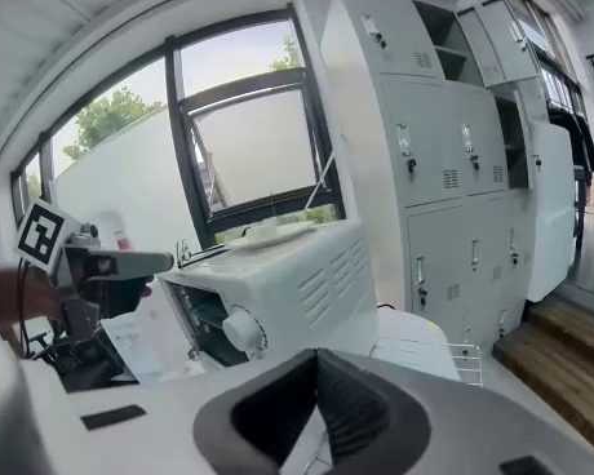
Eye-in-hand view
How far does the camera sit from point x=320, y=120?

It's 1140 millimetres away.

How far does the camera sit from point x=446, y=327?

It's 649 millimetres away.

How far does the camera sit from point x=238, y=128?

It's 1271 millimetres away.

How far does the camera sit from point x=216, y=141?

It's 1289 millimetres away.

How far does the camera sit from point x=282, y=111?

It's 1255 millimetres away.

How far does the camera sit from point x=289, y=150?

It's 1377 millimetres away.

